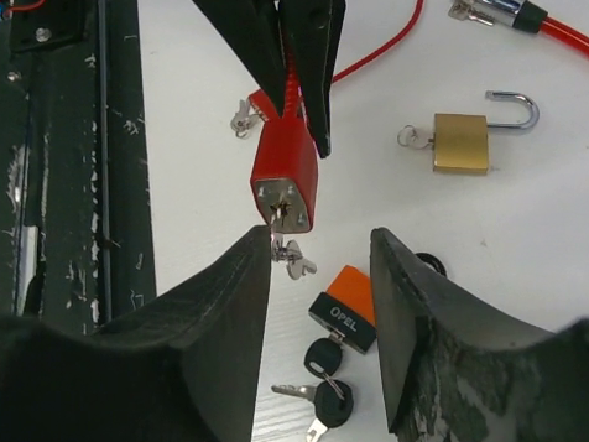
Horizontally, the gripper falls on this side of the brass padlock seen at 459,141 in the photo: left
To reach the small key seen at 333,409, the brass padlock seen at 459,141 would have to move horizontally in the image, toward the left.
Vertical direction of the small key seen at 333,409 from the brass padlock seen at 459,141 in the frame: down
